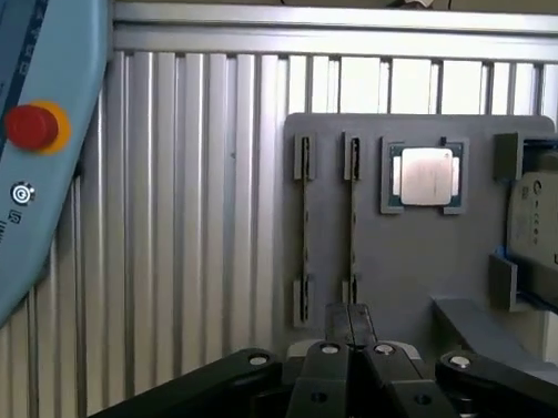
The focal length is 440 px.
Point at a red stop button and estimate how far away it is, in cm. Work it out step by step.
Location: (30, 124)
Opposite edges: (31, 104), (31, 150)
Apparent size = 150 - 104 = 46 px
Real size ≈ 3.0 cm
Distance from the camera = focal length × real size / apparent size = 440 × 3.0 / 46 = 28.7 cm
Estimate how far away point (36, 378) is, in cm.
36.0
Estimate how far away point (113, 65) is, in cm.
34.0
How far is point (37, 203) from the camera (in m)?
0.305
